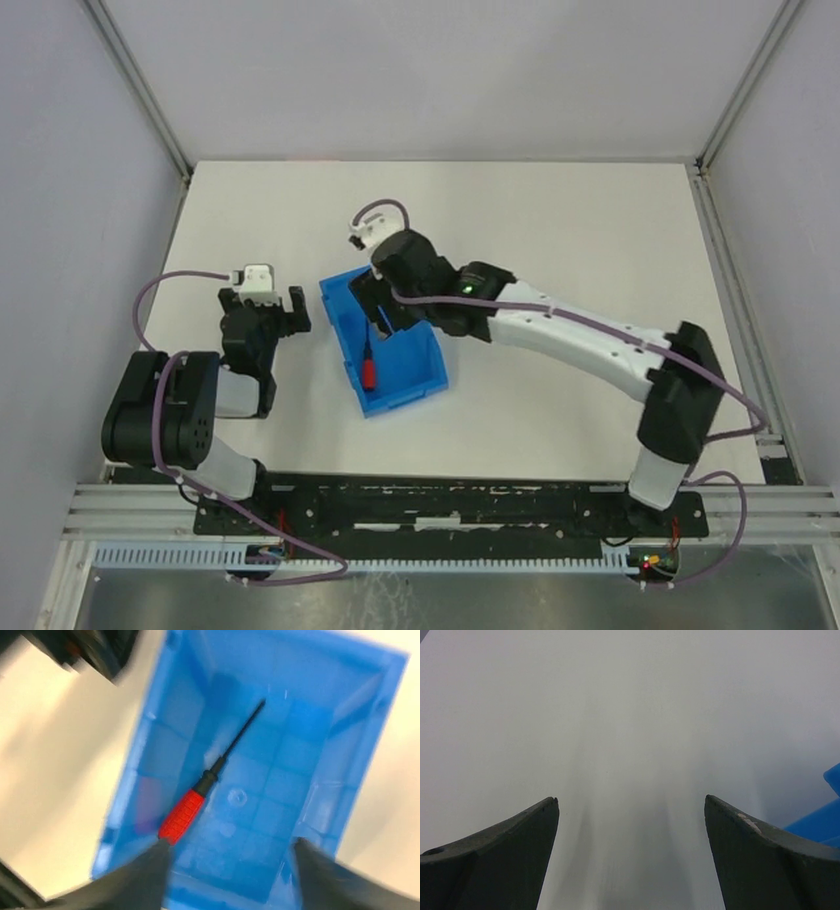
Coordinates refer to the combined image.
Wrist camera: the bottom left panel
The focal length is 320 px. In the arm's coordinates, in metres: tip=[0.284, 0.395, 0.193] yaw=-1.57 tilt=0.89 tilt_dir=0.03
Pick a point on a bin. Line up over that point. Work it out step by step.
Bin: pixel (338, 741)
Where the gripper would land: (241, 825)
Gap right in the image: about 0.084 m
Gap up in the image: about 0.075 m
Image right, in the arm's axes = (cos(yaw), sin(yaw)) = (cos(-1.57), sin(-1.57)) = (0.001, -1.000)
Image up, in the arm's axes = (-sin(yaw), cos(yaw)) = (1.000, 0.001)
Move = gap right * image right + gap up * image up = 0.084 * (0.001, -1.000) + 0.075 * (1.000, 0.001) = (0.075, -0.084) m
Target = tip + move = (0.284, 0.395) + (0.075, -0.084) = (0.359, 0.311) m
Distance to move = sqrt(0.075^2 + (-0.084)^2) = 0.113 m
Lined up to begin with (within 0.02 m)? 0.113 >= 0.02, so no
